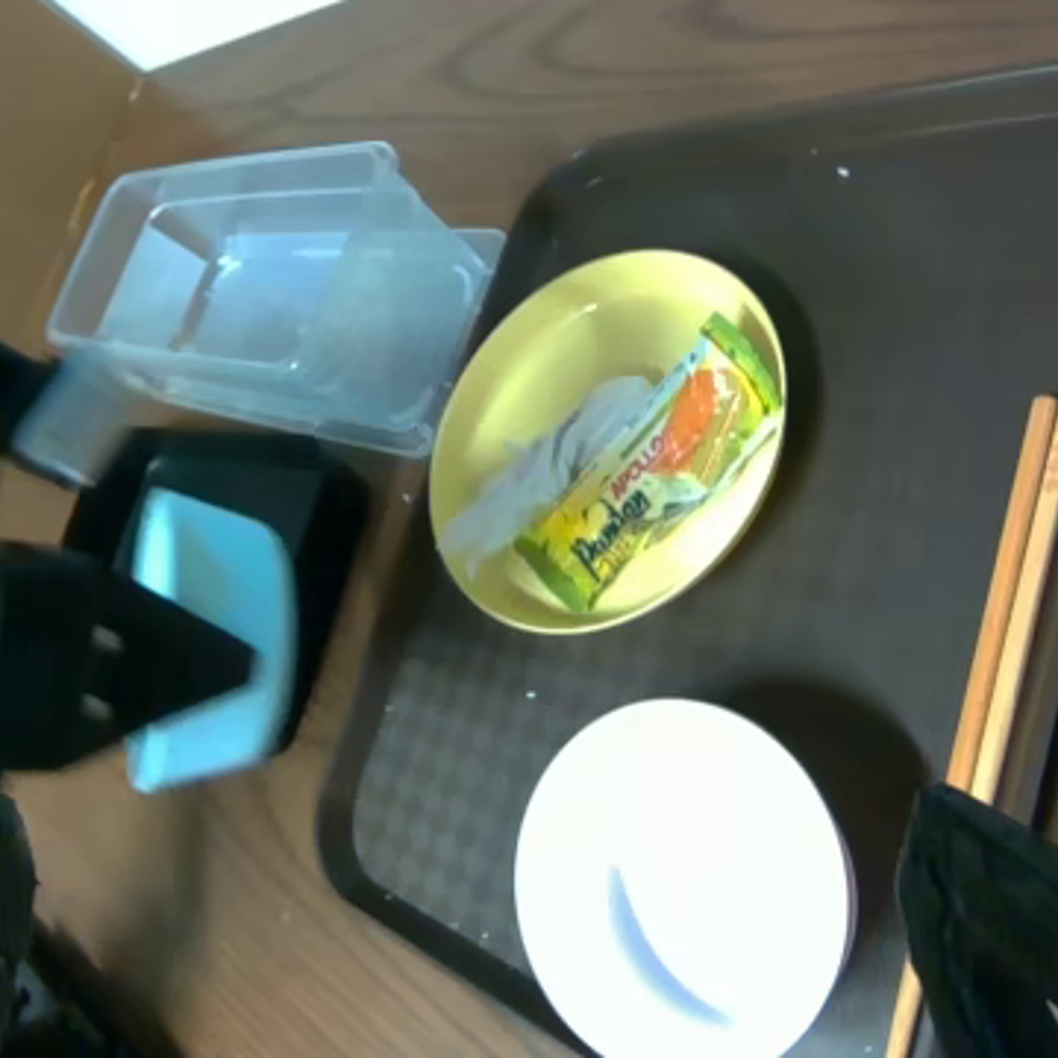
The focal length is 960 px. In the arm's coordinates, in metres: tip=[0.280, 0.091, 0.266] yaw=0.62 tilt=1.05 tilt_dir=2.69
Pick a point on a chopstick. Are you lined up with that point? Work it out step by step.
Chopstick: at (1038, 486)
Where the gripper would land if lowered straight down: (1026, 945)
Error right in the image: about 0.035 m
Error up in the image: about 0.141 m
Image right, in the arm's axes = (cos(yaw), sin(yaw)) = (cos(0.62), sin(0.62)) = (0.814, 0.581)
Image up, in the arm's axes = (-sin(yaw), cos(yaw)) = (-0.581, 0.814)
Move = error right * image right + error up * image up = 0.035 * (0.814, 0.581) + 0.141 * (-0.581, 0.814) = (-0.053, 0.135) m
Target = tip + move = (0.280, 0.091) + (-0.053, 0.135) = (0.227, 0.226) m
Length of the move = sqrt((-0.053)^2 + 0.135^2) = 0.145 m
Lined up (within 0.02 m)? 0.145 >= 0.02, so no
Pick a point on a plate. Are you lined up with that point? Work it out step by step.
Plate: at (609, 324)
Where the gripper would land if lowered straight down: (1026, 945)
Error right in the image: about -0.117 m
Error up in the image: about 0.274 m
Image right, in the arm's axes = (cos(yaw), sin(yaw)) = (cos(0.62), sin(0.62)) = (0.814, 0.581)
Image up, in the arm's axes = (-sin(yaw), cos(yaw)) = (-0.581, 0.814)
Move = error right * image right + error up * image up = -0.117 * (0.814, 0.581) + 0.274 * (-0.581, 0.814) = (-0.254, 0.155) m
Target = tip + move = (0.280, 0.091) + (-0.254, 0.155) = (0.026, 0.246) m
Length of the move = sqrt((-0.254)^2 + 0.155^2) = 0.298 m
Lined up (within 0.02 m)? 0.298 >= 0.02, so no
